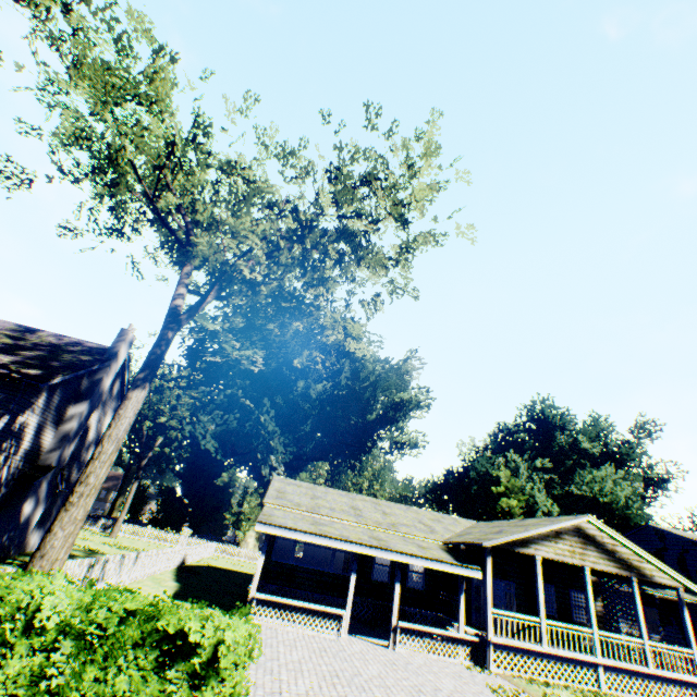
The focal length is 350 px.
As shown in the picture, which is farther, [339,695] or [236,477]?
[236,477]

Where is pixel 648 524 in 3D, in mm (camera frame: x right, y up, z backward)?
(27214, -15953, -31609)

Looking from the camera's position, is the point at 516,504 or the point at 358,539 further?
the point at 516,504

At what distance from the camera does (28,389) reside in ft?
50.9

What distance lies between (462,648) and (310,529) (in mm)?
7899

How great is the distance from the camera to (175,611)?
5.37 metres

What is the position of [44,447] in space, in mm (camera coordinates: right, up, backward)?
(-15217, -4927, -17422)

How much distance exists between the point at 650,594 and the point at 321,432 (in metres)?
37.5

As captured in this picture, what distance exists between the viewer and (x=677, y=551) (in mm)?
29266

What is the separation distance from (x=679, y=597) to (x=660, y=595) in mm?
10328

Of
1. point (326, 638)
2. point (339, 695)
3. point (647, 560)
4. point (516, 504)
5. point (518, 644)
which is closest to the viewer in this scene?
point (339, 695)

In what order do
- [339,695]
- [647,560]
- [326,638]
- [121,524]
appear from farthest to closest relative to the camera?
1. [121,524]
2. [647,560]
3. [326,638]
4. [339,695]

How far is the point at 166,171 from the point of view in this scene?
51.1ft

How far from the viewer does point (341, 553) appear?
92.0ft

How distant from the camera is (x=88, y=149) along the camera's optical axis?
1842 cm

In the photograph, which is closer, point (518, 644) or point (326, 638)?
point (326, 638)

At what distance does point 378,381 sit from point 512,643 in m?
35.2

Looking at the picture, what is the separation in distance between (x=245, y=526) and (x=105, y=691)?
4183 centimetres

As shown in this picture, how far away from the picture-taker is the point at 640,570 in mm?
17047

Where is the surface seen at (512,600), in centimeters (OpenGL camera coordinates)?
(936, -1440, -1991)

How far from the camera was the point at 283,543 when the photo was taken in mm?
27578

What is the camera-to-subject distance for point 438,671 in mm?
12383

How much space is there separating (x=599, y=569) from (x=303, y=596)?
1435 cm
